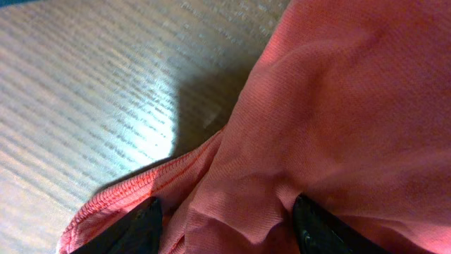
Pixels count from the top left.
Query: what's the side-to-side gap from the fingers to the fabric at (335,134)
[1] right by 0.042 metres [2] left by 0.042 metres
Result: 1
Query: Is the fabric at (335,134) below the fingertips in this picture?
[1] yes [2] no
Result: 2
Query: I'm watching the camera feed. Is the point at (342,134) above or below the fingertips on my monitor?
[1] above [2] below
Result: 1
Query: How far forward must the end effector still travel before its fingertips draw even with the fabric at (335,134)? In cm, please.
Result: 0.5 centimetres.
